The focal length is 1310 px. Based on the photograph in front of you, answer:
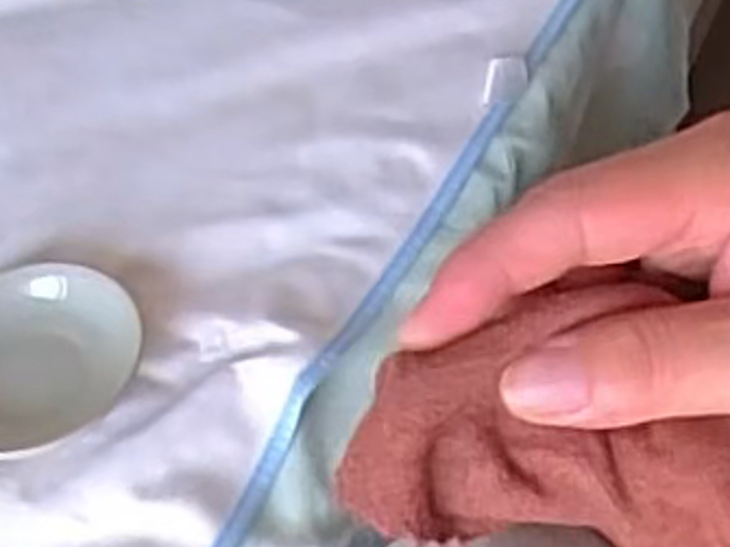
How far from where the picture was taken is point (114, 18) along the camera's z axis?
703 millimetres

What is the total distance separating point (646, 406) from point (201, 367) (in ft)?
1.02

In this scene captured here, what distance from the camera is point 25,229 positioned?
61.8 cm

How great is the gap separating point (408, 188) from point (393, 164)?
0.01 meters

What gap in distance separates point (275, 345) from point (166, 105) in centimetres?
16.0

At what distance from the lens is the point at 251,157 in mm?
641

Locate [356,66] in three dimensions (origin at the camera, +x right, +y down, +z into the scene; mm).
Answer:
(-5, -111, 690)

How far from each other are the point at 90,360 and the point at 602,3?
14.44 inches

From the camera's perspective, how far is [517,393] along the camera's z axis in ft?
0.98

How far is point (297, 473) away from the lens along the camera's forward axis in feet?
1.83

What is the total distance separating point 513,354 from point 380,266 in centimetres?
32.4

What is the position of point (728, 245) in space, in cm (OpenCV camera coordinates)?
(8.4, -0.7, 30.3)

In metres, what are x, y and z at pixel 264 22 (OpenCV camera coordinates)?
(-0.054, -0.135, 0.696)

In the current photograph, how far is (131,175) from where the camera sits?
2.092 feet

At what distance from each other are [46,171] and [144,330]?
11.4 centimetres

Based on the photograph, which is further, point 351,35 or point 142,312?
point 351,35

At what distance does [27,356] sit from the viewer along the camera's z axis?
57.3 cm

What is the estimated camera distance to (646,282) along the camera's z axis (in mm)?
314

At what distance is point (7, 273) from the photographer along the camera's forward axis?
1.932 ft
